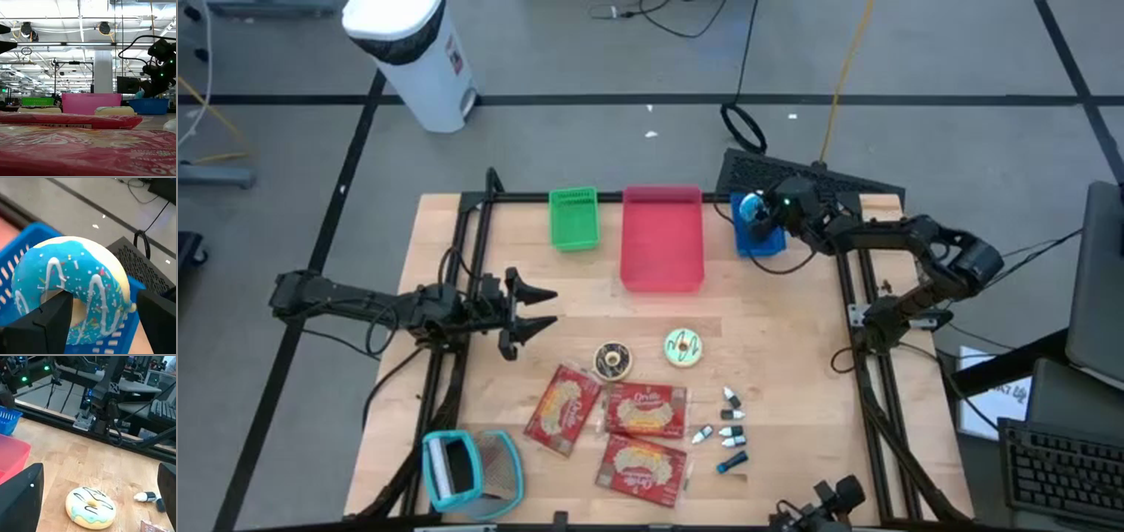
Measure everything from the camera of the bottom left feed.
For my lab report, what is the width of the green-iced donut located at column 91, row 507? 8.2 cm
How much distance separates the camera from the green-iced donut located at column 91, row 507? 37.1 cm
